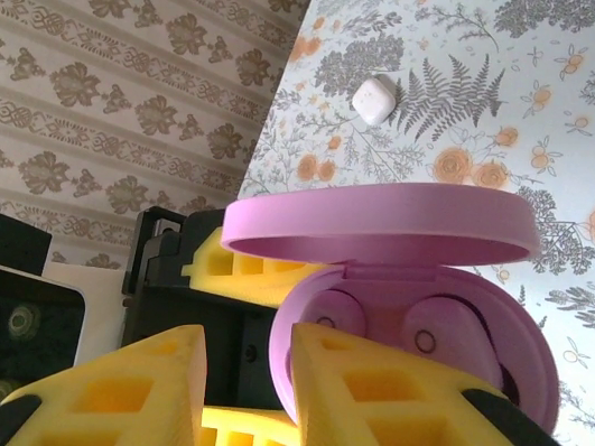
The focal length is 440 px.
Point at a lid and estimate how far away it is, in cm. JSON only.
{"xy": [405, 222], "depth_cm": 6.6}
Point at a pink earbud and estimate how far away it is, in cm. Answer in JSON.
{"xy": [443, 331], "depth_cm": 8.2}
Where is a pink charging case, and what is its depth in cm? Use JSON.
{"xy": [500, 340], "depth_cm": 8.2}
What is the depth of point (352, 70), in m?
0.599
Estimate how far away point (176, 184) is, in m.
0.771
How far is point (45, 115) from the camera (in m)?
0.643
